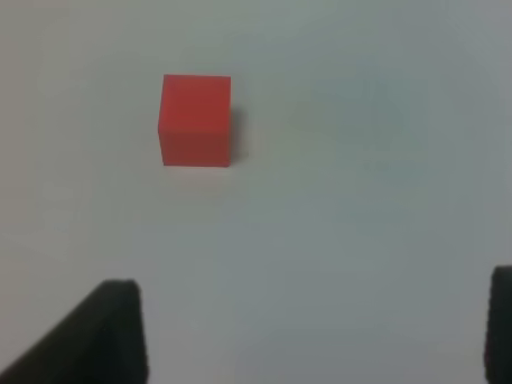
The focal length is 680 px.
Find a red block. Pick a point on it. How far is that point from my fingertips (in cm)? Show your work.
Where the fingertips would meet: pixel (301, 304), depth ≈ 12.0 cm
Red block: pixel (193, 127), depth ≈ 38.4 cm
Ahead = object depth - fingertip depth = 38.4 - 12.0 = 26.4 cm
Right of the fingertips ≈ -5.5 cm
Down from the fingertips ≈ -3.4 cm
Distance = √(ahead² + right² + down²) = √(26.4² + (-5.5)² + (-3.4)²) = 27.2 cm
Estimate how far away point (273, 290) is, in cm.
36.7
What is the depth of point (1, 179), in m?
0.40
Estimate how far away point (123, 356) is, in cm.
12.1
